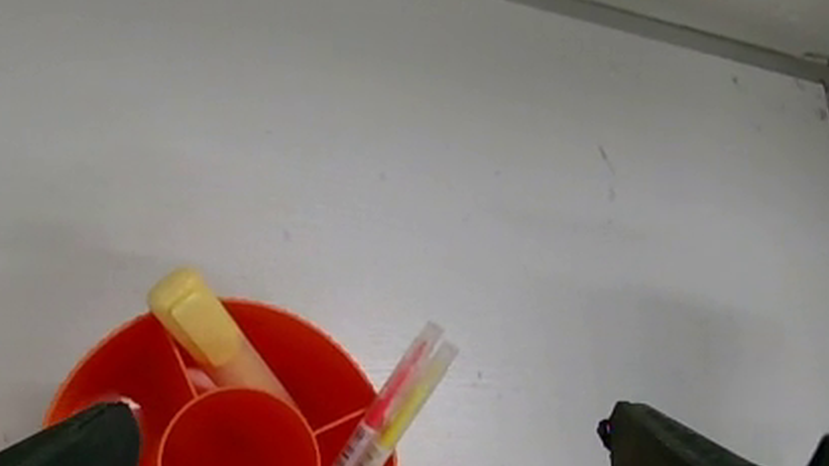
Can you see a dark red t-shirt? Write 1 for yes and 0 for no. 0
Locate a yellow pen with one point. [392, 418]
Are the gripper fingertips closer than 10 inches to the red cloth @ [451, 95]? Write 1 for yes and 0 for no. This image doesn't seem to have a red cloth in it.
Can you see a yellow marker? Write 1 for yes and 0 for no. 1
